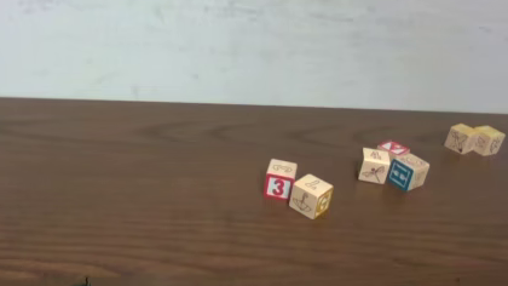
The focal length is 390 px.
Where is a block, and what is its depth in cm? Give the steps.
Pixel: (311, 194)
Edges: (292, 187), (329, 205)
Size in the image = √((329 - 292)² + (205 - 187)²) = 41 px
Real size ≈ 4.3 cm
Depth = focal length · real size / size in the image = 390 · 4.3 / 41 = 40.9 cm
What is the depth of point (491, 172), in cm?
50.3
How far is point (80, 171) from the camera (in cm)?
43.0
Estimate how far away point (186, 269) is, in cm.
32.4
